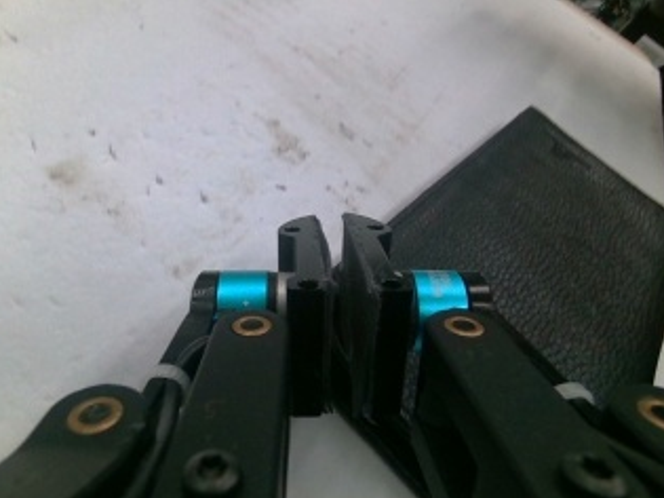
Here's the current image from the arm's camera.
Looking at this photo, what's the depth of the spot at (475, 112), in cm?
About 25 cm
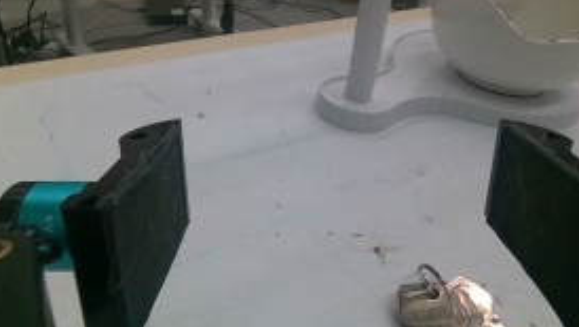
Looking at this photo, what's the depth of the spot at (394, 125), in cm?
About 33 cm
